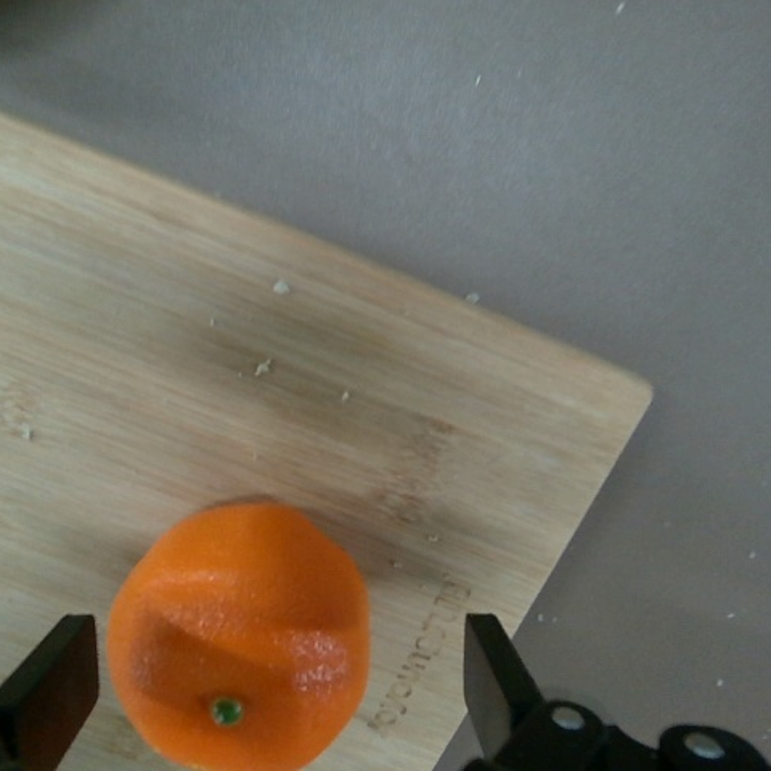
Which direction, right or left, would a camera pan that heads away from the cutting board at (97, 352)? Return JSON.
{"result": "right"}
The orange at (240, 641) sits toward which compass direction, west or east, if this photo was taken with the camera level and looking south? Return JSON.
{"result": "east"}
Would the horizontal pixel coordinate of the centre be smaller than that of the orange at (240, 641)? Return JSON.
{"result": "no"}
